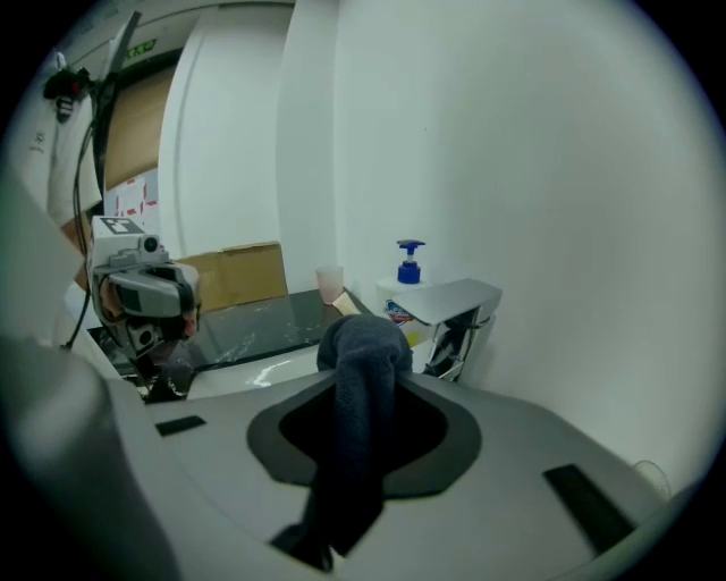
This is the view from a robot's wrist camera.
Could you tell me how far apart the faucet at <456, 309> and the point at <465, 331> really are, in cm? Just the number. 3.9
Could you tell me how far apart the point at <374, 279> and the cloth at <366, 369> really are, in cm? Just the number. 35.5
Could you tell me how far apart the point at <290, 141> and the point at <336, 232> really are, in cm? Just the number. 36.0
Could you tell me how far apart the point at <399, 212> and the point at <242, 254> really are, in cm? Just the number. 80.3
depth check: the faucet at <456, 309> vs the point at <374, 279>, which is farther point at <374, 279>
